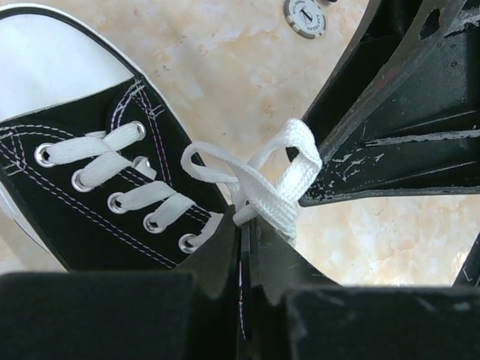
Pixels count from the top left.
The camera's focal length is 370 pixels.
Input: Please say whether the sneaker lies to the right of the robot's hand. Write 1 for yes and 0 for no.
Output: 0
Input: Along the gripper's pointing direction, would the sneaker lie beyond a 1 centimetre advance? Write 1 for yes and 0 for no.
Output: 1
